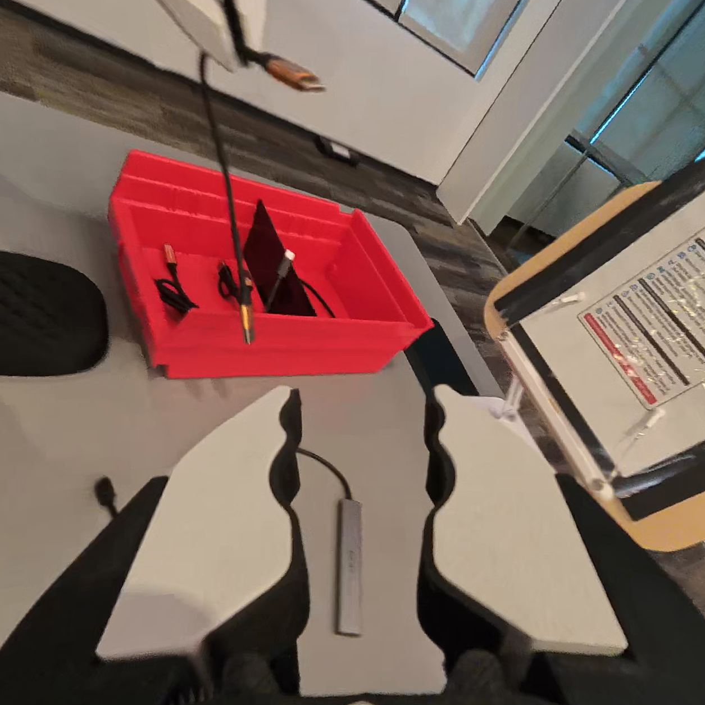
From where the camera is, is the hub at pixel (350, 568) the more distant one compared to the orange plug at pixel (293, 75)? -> Yes
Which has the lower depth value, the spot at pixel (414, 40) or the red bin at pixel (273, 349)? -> The red bin at pixel (273, 349)
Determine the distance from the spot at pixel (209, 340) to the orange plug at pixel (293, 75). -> 24.6 centimetres
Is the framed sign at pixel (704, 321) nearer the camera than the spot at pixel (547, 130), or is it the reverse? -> The framed sign at pixel (704, 321)
